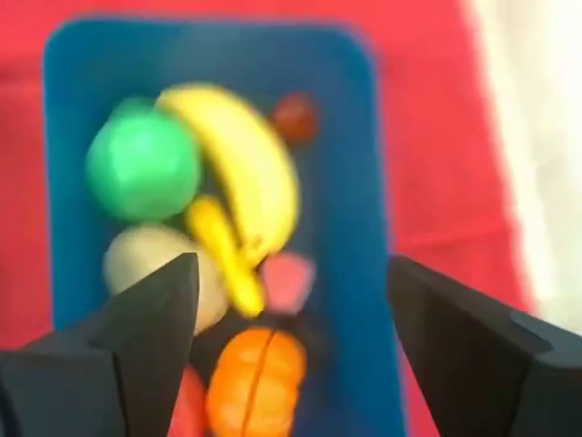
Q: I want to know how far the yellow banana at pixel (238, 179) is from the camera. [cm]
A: approx. 18 cm
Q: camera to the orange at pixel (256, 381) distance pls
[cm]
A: approx. 16 cm
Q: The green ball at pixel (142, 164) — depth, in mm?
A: approx. 152 mm
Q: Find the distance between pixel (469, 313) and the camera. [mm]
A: approx. 75 mm
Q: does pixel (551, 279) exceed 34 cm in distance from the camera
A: no
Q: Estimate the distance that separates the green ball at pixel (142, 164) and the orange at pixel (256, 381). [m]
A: approx. 0.10 m
